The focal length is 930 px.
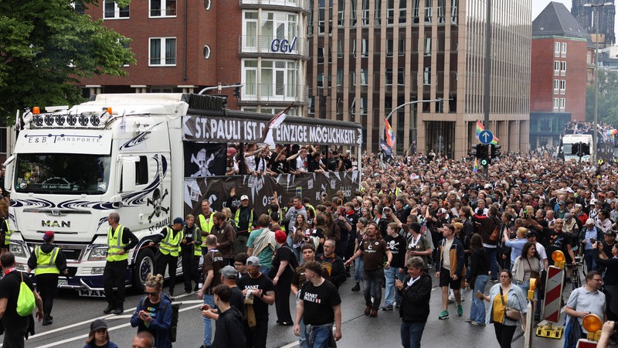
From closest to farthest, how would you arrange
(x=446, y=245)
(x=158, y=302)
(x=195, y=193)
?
(x=158, y=302) → (x=446, y=245) → (x=195, y=193)

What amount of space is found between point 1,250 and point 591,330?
1348 cm

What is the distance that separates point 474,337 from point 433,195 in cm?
865

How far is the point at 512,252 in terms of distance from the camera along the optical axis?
16.2 metres

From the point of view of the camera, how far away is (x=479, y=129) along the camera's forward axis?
4081 centimetres

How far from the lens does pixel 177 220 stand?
16.5 metres

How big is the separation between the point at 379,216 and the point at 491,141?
51.5ft

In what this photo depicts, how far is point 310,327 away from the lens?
1056 cm

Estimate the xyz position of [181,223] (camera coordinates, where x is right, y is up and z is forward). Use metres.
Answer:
(-2.27, -0.87, 16.56)

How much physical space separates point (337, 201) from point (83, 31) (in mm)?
10164

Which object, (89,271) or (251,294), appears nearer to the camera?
(251,294)

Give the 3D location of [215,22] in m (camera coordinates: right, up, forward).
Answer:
(-5.75, 9.26, 57.16)

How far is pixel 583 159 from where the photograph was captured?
72.6 m

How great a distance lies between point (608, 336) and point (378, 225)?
1201cm

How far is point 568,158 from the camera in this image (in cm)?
7225

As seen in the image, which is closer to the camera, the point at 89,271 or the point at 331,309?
the point at 331,309

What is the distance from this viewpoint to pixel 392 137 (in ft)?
155

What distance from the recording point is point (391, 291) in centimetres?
1623

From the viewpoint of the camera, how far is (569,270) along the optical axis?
58.9 feet

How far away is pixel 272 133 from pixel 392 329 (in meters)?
8.07

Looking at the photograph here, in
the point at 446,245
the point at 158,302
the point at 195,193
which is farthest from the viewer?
the point at 195,193

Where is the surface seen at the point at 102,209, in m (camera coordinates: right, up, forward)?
(-3.54, -0.62, 15.99)
